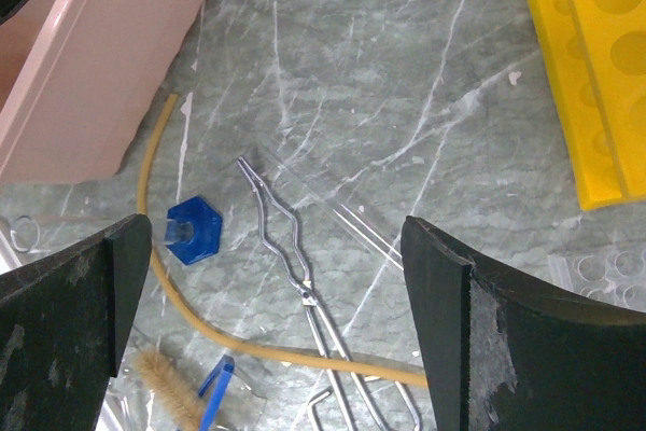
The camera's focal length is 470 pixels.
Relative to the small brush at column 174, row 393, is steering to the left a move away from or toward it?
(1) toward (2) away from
(1)
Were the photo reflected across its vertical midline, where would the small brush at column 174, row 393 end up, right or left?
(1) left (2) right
(2)
